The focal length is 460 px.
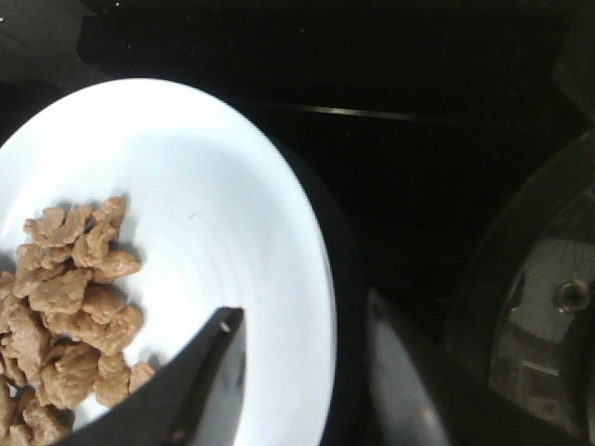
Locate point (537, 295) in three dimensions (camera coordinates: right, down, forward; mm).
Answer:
(67, 23, 126)

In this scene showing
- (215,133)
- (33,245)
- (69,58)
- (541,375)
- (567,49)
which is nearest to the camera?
(541,375)

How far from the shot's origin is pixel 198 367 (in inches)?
3.29

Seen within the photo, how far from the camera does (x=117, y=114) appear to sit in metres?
0.194

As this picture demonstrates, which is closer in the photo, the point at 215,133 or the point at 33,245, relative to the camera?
the point at 215,133

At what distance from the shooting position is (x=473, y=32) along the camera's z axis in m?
0.157

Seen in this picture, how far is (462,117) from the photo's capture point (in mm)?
155

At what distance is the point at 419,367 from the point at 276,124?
0.119m

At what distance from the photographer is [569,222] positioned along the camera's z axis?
0.415ft

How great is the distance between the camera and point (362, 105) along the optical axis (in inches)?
6.61

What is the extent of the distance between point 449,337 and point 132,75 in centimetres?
17.3

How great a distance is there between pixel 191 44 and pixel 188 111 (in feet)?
0.124

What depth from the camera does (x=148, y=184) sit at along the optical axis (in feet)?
0.638

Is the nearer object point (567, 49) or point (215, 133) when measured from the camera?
point (567, 49)

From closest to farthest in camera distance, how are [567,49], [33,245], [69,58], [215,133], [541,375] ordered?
[541,375]
[567,49]
[215,133]
[33,245]
[69,58]

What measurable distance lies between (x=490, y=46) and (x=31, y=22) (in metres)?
0.221

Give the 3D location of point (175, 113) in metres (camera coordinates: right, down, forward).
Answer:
(-0.048, -0.040, 0.185)

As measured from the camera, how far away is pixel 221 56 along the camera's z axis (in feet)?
0.626

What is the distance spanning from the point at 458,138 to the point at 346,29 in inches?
2.37

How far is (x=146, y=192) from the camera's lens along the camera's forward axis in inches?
7.65

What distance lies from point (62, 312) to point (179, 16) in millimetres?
134

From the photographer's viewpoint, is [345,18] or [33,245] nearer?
[345,18]

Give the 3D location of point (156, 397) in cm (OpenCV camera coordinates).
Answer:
(-2.2, 3.0, 7.5)
